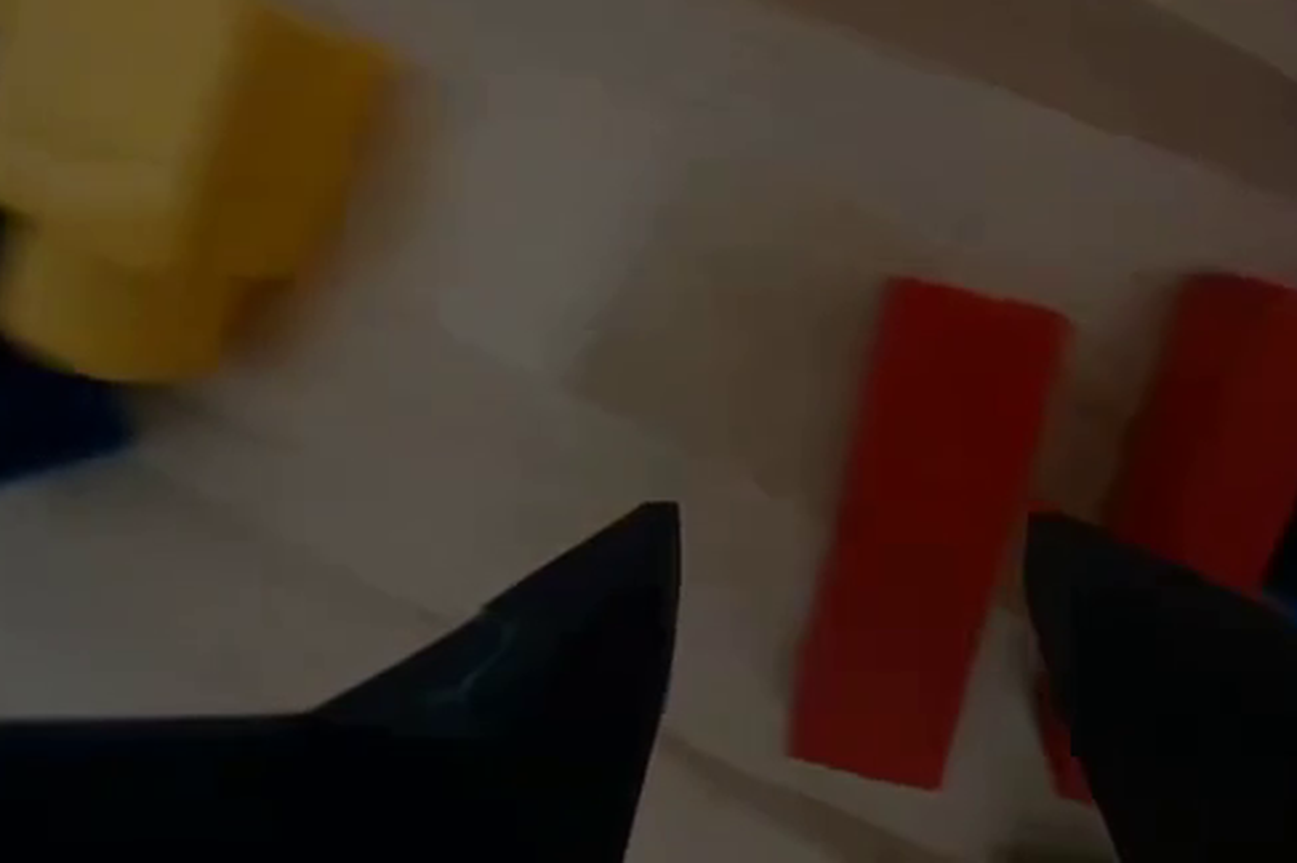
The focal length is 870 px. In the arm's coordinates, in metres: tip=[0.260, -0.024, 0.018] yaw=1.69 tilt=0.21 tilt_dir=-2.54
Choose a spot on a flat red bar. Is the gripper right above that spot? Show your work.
Flat red bar: at (928, 523)
Spot straight below the gripper: (865, 501)
Error right in the picture: about 0.009 m
Error up in the picture: about -0.003 m
Picture right, in the arm's axes = (cos(yaw), sin(yaw)) = (cos(1.69), sin(1.69)) = (-0.119, 0.993)
Picture up, in the arm's axes = (-sin(yaw), cos(yaw)) = (-0.993, -0.119)
Move = error right * picture right + error up * picture up = 0.009 * (-0.119, 0.993) + (-0.003) * (-0.993, -0.119) = (0.002, 0.009) m
Target = tip + move = (0.260, -0.024) + (0.002, 0.009) = (0.262, -0.015) m
Distance to move = sqrt(0.002^2 + 0.009^2) = 0.009 m
Lined up (within 0.02 m)? 0.009 < 0.02, so yes
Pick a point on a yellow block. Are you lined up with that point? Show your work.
Yellow block: at (147, 158)
Spot straight below the gripper: (865, 501)
Error right in the picture: about -0.091 m
Error up in the picture: about 0.046 m
Picture right, in the arm's axes = (cos(yaw), sin(yaw)) = (cos(1.69), sin(1.69)) = (-0.119, 0.993)
Picture up, in the arm's axes = (-sin(yaw), cos(yaw)) = (-0.993, -0.119)
Move = error right * picture right + error up * picture up = -0.091 * (-0.119, 0.993) + 0.046 * (-0.993, -0.119) = (-0.035, -0.096) m
Target = tip + move = (0.260, -0.024) + (-0.035, -0.096) = (0.225, -0.120) m
Distance to move = sqrt((-0.035)^2 + (-0.096)^2) = 0.102 m
Lined up (within 0.02 m)? 0.102 >= 0.02, so no
